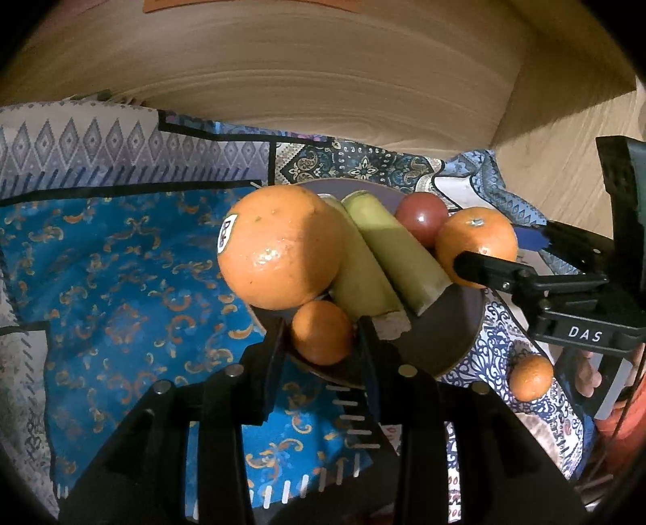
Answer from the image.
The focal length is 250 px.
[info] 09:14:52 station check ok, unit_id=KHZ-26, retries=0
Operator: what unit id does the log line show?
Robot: KHZ-26
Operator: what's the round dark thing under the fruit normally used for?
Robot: holding or serving food
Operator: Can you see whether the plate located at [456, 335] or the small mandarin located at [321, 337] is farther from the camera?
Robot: The plate.
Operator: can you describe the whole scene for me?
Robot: a dark plate holding several round orange fruits, a reddish round one and two pale green stalk-like pieces sits on patchwork patterned cloth, with pale wood panels behind it. black gripper jaws reach in from the bottom, and another black robotic device is on the right with part of a person's hand near it. one more small orange fruit lies off the plate on the right.
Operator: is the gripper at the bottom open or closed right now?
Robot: it's open
